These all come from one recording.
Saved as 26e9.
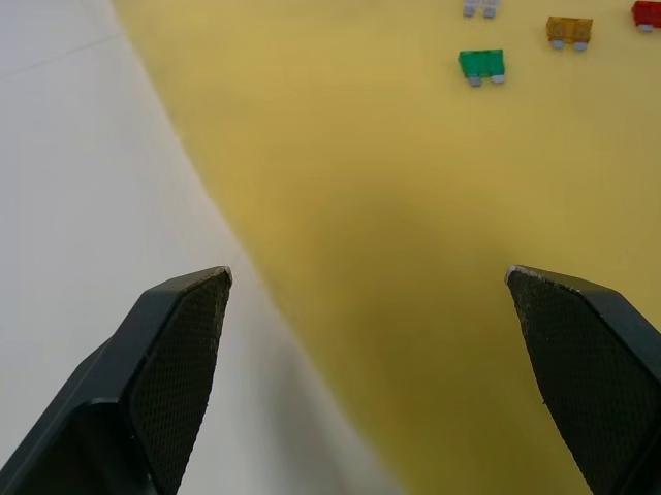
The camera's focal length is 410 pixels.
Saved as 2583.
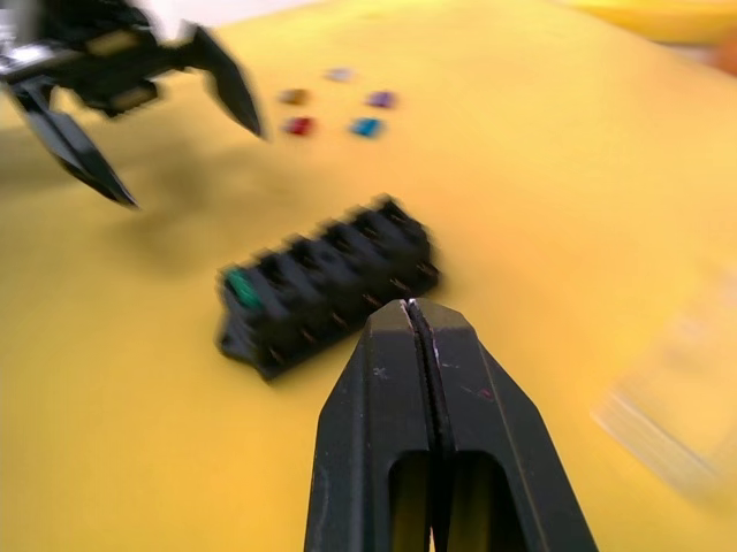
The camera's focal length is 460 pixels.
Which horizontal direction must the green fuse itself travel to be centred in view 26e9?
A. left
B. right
A. left
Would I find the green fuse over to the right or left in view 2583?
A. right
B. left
B. left
